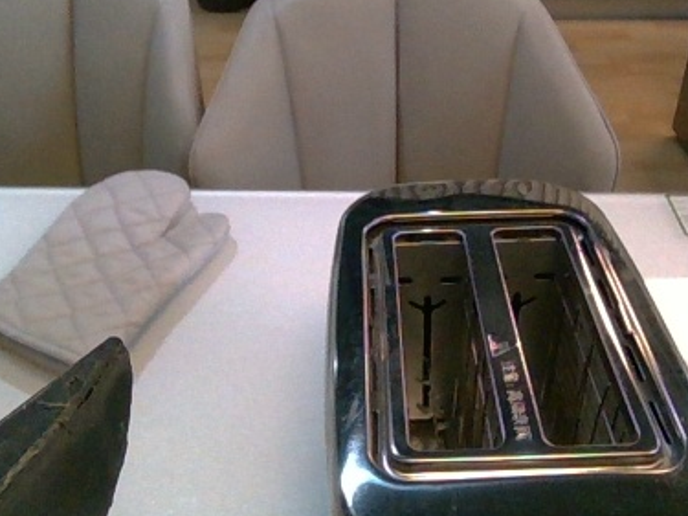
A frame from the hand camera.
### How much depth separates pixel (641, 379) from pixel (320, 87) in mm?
Roughly 583 millimetres.

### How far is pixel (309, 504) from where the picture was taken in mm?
Roughly 488 millimetres.

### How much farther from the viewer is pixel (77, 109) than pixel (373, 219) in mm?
Roughly 593 millimetres.

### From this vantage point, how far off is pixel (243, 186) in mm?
Roughly 849 millimetres.

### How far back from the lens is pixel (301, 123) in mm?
Roughly 900 millimetres.

